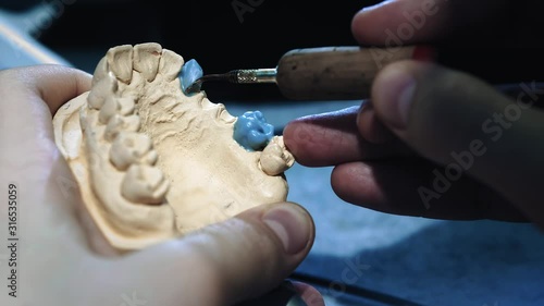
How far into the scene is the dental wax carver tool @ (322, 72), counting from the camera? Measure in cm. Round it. about 25 centimetres
